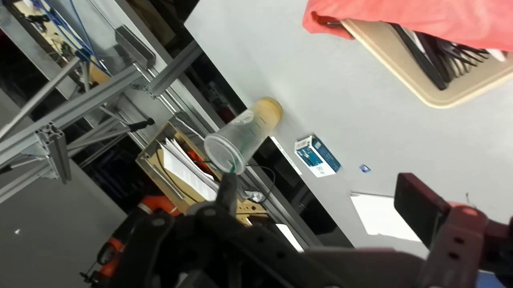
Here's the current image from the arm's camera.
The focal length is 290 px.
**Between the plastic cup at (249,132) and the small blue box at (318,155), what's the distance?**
7.0 in.

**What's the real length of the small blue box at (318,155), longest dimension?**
4.3 in.

